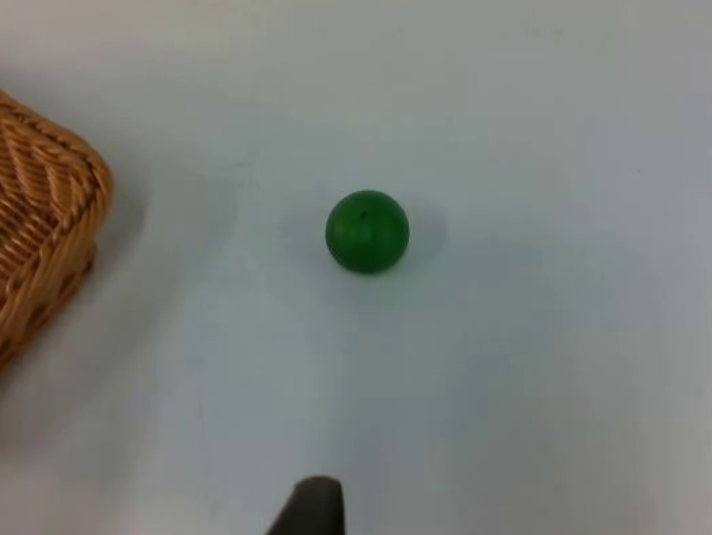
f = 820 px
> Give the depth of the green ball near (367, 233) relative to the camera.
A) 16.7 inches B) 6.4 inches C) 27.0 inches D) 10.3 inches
A
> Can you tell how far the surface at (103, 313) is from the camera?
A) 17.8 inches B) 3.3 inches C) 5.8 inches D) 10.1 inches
A
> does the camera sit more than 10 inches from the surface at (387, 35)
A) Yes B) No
A
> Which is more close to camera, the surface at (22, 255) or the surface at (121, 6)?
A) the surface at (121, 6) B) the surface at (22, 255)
B
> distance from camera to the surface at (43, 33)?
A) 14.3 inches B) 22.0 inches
B
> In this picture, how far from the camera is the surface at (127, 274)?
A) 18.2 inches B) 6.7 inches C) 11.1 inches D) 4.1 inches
A
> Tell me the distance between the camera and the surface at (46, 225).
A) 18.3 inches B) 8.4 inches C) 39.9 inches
A
